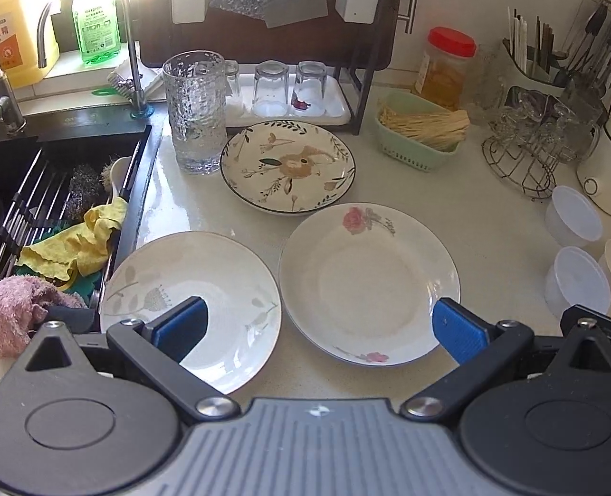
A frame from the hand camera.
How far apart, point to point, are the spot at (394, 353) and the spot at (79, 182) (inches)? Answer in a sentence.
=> Measured in 3D, the distance from the spot at (394, 353) to the spot at (79, 182) is 21.4 inches.
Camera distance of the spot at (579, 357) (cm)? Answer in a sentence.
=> In camera coordinates, the spot at (579, 357) has a depth of 7.6 centimetres.
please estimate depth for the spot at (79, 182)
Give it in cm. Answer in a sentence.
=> From the lens, the spot at (79, 182) is about 50.8 centimetres away.
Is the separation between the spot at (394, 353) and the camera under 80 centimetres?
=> yes
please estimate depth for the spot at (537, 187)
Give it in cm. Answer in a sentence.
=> From the lens, the spot at (537, 187) is about 54.0 centimetres away.
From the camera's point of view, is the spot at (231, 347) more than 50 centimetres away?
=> no
